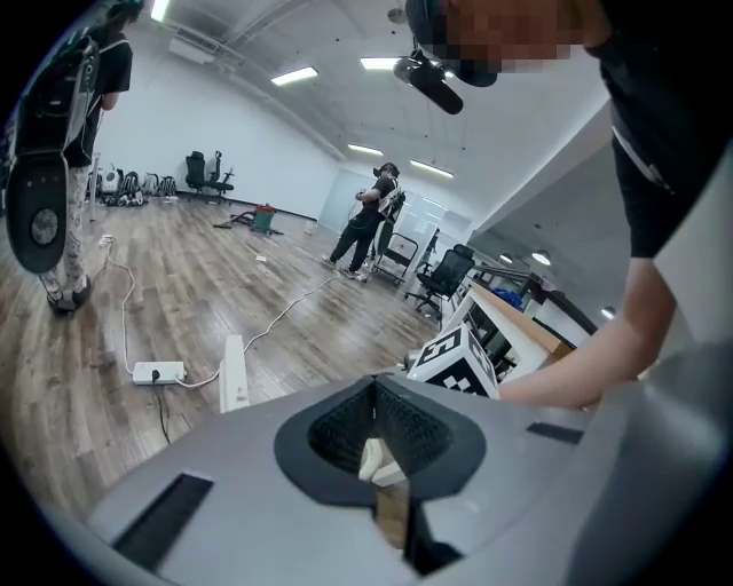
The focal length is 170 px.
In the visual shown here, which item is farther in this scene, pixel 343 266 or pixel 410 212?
pixel 410 212

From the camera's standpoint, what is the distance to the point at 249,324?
2.938 feet

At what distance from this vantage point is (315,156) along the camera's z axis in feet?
15.912

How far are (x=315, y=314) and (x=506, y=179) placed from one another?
5.368 meters

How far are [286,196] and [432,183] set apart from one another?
4759 millimetres

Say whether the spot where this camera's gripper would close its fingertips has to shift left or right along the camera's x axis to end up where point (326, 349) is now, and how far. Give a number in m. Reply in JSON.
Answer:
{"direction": "left", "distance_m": 0.276}

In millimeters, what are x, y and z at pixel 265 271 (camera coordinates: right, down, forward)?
(-998, -191, 1501)

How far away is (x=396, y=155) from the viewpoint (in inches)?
193.99

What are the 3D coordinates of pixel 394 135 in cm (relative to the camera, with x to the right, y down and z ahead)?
(72.4, -456.4, 400.1)

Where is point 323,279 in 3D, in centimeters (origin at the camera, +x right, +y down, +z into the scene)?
(-53.2, -13.8, 195.2)

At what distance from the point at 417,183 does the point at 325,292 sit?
521.3cm

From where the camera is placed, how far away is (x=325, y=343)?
1077mm

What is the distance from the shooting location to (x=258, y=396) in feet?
1.932

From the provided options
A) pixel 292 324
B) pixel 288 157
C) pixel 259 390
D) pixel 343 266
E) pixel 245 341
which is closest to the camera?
pixel 259 390

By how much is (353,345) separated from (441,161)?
5725 mm

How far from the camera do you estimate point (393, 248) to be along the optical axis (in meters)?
3.117

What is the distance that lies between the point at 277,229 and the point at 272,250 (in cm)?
138.6

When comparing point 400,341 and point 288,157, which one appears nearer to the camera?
point 400,341

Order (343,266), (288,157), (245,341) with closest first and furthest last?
(245,341)
(343,266)
(288,157)

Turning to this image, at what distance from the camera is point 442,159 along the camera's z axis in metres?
4.118

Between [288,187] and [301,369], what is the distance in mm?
5978

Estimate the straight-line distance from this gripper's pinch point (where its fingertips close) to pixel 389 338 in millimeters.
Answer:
1438

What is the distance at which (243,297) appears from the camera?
3.503 ft

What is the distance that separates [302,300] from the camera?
4.573 ft

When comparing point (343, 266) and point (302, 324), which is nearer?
point (302, 324)

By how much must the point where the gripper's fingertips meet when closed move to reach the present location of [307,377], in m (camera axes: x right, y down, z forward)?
(-0.324, 0.383, 0.691)

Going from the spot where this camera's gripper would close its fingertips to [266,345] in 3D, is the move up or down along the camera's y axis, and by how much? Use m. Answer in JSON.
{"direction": "down", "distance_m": 0.239}
